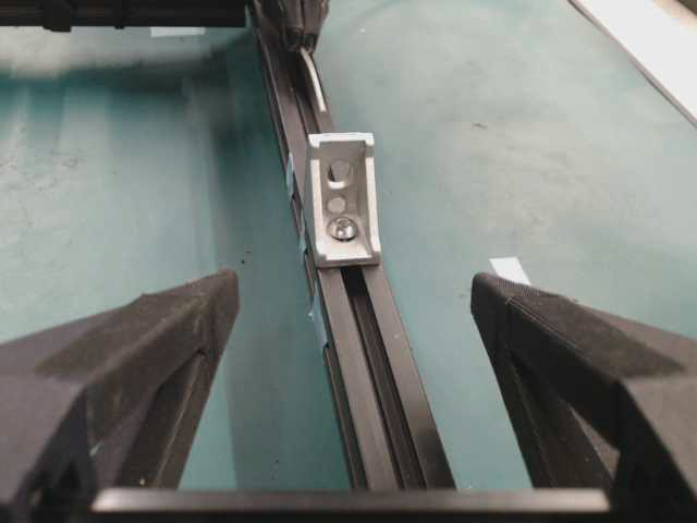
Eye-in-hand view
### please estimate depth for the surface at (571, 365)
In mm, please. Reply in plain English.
Around 101 millimetres.

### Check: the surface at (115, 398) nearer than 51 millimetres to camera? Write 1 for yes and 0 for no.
0

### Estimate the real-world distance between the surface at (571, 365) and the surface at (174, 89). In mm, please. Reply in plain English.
Looks like 272 millimetres.

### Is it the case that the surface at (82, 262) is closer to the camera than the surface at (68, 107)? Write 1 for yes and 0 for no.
1

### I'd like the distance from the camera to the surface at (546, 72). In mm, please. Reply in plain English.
I'd estimate 370 millimetres.

